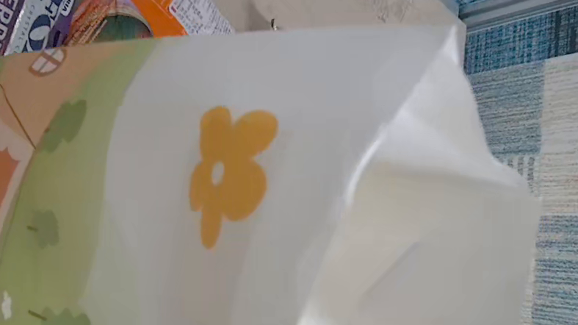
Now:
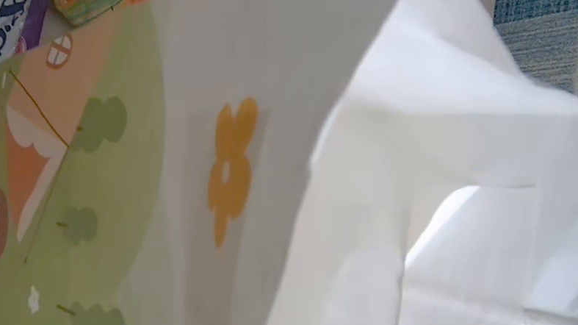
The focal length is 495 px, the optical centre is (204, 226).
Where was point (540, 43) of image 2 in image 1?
[508, 91]
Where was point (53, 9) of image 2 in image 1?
hidden
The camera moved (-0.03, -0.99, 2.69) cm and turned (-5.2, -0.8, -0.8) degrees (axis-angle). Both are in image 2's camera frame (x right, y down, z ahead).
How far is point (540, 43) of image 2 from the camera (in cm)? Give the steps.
In image 1: (508, 91)
Lens distortion: small, but non-square pixels can throw off triangulation
Depth by eye ≈ 70.0 cm
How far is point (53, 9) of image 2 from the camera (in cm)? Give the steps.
In image 1: hidden, so can't triangulate
Depth by eye ≈ 30.9 cm
